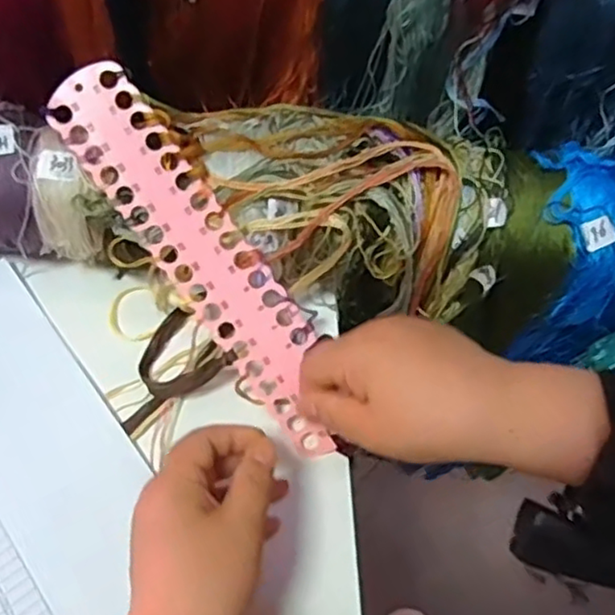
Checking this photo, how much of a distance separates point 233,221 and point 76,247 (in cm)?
11.7

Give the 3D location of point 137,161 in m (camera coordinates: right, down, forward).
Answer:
(-0.110, -0.095, 0.419)

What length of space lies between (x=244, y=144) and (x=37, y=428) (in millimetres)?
252

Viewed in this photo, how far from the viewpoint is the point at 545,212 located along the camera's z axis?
1.390 feet

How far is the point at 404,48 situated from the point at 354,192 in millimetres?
159

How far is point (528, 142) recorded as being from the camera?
0.567 m

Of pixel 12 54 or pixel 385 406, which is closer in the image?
pixel 385 406

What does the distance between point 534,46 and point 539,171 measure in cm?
12.9

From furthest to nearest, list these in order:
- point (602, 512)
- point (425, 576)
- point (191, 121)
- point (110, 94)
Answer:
point (425, 576), point (191, 121), point (110, 94), point (602, 512)

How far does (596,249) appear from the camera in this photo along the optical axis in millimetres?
426

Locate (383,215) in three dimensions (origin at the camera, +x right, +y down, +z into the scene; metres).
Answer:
(0.050, -0.060, 0.421)

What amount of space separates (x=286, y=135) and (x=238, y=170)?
40 mm

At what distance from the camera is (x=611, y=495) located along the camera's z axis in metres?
0.303

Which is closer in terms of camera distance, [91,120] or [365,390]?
[365,390]

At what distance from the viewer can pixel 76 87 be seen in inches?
16.26

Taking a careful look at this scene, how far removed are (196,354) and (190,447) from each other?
0.106m

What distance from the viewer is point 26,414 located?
1.546 ft

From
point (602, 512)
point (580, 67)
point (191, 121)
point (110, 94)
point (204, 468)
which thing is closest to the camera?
point (602, 512)

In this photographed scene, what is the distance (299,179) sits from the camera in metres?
0.421

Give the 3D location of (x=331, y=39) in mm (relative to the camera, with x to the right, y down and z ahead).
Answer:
(18, -208, 502)

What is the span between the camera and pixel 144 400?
1.478 ft

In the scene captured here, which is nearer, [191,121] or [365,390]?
[365,390]

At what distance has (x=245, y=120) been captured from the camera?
0.461 metres
